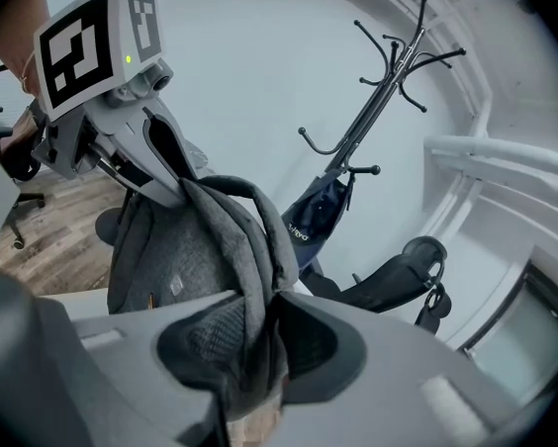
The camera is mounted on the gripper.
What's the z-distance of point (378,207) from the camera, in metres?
1.242 m
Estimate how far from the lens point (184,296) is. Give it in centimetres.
11.2 cm
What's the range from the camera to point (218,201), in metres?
0.118 m
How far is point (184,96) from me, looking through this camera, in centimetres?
78.2 cm
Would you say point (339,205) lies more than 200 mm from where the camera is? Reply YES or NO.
YES
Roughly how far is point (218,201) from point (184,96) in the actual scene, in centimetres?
133.5 cm
